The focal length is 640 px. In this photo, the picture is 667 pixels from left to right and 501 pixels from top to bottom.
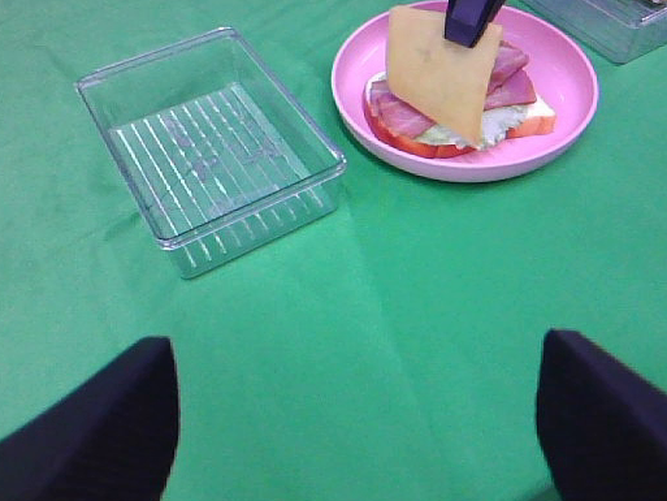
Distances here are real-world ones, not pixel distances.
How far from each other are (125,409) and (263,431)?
0.286 meters

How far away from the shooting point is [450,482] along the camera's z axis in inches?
13.85

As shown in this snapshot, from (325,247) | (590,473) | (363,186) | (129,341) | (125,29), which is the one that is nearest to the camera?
(590,473)

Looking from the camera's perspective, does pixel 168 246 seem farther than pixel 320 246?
No

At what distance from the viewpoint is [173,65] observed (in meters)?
0.522

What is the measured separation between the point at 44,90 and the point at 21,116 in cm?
3.5

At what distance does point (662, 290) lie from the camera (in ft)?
1.365

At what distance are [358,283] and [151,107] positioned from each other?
0.244m

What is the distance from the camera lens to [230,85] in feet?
1.824

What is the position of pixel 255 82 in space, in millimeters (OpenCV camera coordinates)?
(-64, -138, 523)

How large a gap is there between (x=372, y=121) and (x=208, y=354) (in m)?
0.219

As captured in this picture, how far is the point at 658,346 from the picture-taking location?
0.393 meters

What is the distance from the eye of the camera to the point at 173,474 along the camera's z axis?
0.361 m

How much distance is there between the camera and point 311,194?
44.2 cm

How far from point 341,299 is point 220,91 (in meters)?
0.237

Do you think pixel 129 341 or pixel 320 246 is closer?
pixel 129 341

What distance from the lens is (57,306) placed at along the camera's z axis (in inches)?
16.90

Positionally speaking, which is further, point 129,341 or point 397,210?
point 397,210

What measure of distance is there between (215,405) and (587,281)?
0.249 meters

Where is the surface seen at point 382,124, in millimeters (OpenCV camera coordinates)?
(38, -97, 487)

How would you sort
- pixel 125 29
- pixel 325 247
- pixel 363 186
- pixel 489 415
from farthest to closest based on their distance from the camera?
pixel 125 29 > pixel 363 186 > pixel 325 247 > pixel 489 415

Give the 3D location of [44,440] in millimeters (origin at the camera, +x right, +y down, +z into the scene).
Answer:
(-36, 24, 85)

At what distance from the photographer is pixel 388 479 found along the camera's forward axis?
35.4 centimetres
